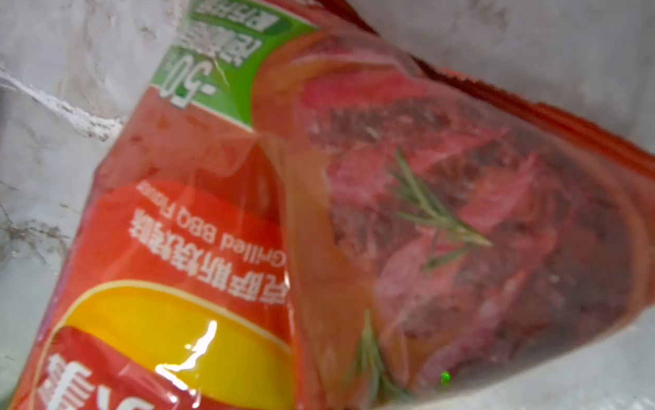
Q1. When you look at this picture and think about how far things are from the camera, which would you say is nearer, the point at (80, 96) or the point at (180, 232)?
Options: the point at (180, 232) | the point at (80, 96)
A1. the point at (180, 232)

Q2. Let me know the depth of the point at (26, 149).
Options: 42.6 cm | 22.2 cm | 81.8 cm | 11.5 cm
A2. 22.2 cm

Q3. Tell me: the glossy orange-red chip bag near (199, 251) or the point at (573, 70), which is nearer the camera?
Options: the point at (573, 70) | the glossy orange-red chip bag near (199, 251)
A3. the glossy orange-red chip bag near (199, 251)

